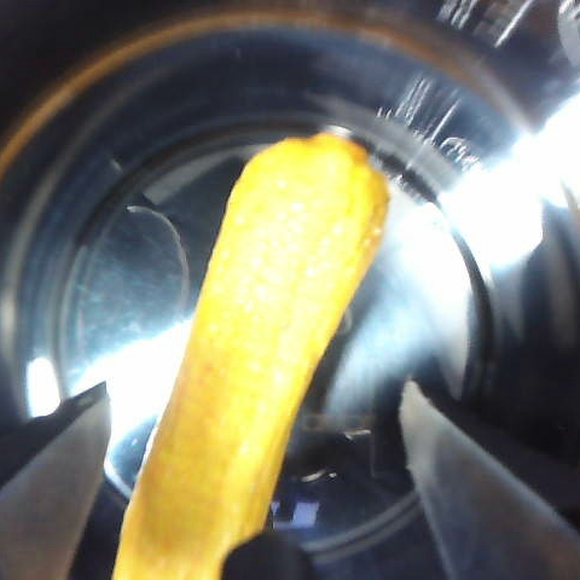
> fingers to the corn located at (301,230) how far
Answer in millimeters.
The straight-line distance between the gripper tips and the corn located at (301,230) is 42 mm.
